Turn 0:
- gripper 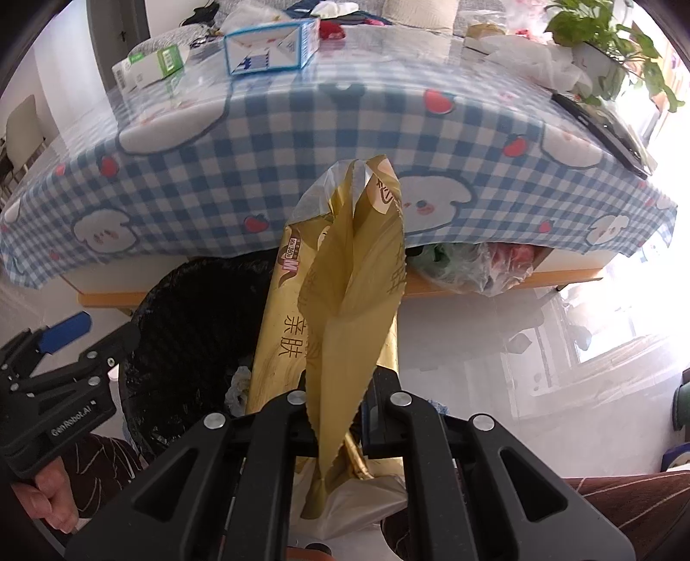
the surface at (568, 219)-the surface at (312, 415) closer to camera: the surface at (312, 415)
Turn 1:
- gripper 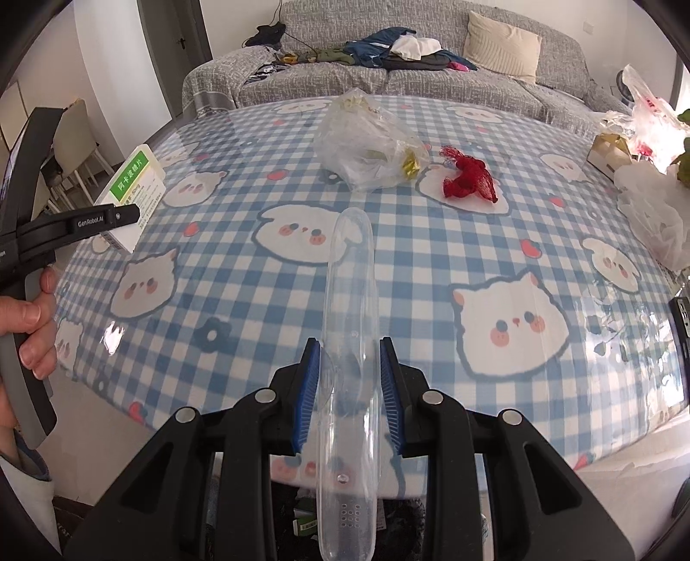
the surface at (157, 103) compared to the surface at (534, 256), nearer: the surface at (534, 256)
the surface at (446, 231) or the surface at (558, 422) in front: the surface at (558, 422)
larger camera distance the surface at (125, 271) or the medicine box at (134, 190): the surface at (125, 271)
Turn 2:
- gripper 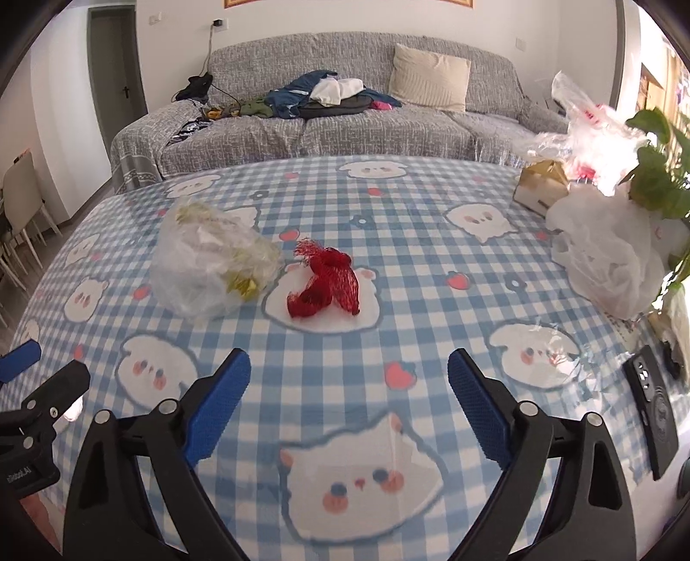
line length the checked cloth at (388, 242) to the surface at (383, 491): 234 millimeters
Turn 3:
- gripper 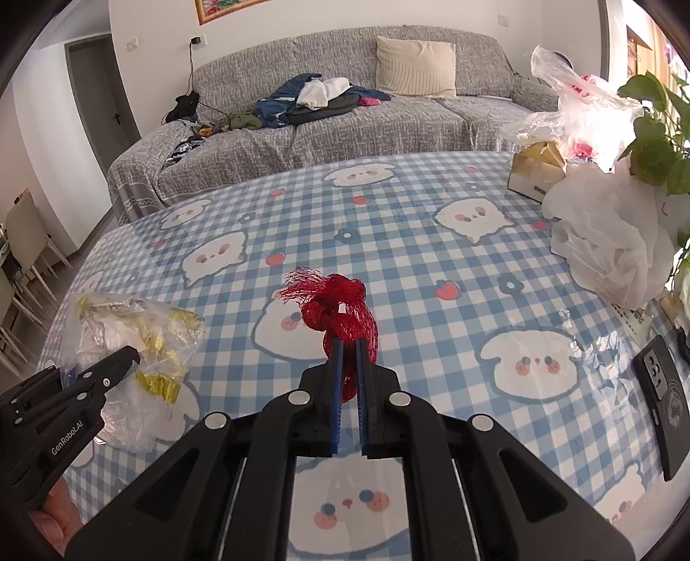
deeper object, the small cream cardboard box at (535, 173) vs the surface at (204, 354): the small cream cardboard box at (535, 173)
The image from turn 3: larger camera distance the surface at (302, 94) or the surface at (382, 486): the surface at (302, 94)
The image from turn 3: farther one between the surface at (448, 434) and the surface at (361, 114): the surface at (361, 114)
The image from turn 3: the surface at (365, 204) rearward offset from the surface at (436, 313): 123 millimeters
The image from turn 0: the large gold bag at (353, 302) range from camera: 81 millimeters
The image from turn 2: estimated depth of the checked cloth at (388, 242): 284 millimeters
